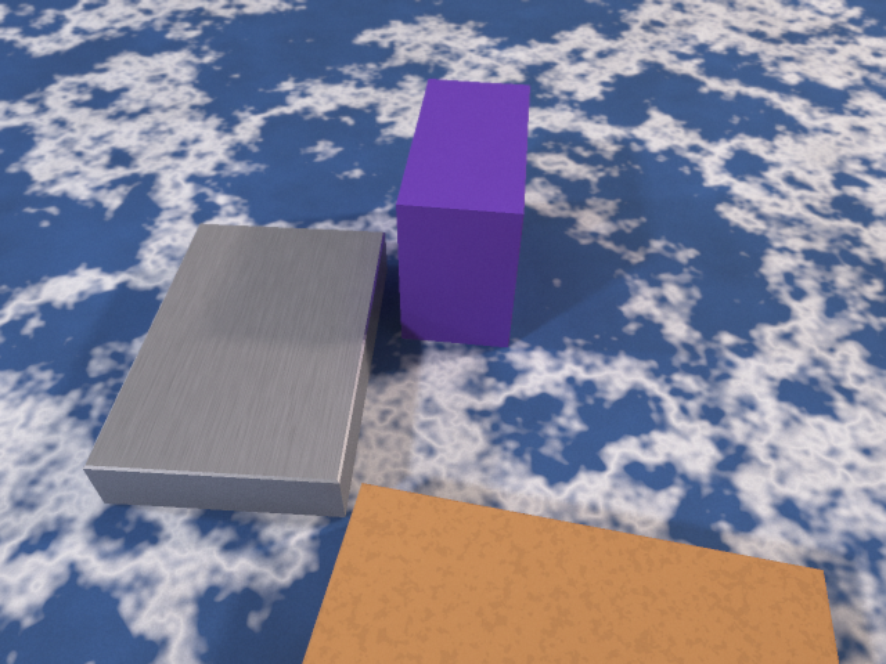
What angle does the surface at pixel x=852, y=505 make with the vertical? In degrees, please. 90°.
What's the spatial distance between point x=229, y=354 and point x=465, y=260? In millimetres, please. 93 mm.
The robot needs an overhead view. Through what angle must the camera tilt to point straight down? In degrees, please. 44°.
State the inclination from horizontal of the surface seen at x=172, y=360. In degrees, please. 0°.
